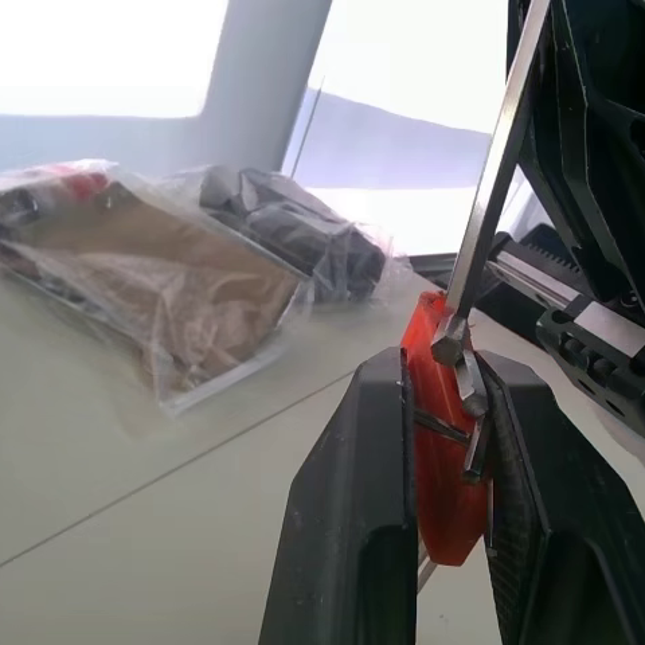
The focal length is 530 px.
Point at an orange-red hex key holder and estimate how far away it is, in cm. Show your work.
Pixel: (442, 442)
Edges: (431, 292), (459, 565)
Apparent size = sqrt((459 - 431)**2 + (565 - 292)**2) = 274 px
Physical size ~ 4.6 cm
Distance from the camera = focal length * physical size / apparent size = 530 * 4.6 / 274 = 8.9 cm
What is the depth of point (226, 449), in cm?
34.7
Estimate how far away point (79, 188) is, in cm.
45.7
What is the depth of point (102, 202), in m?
0.46
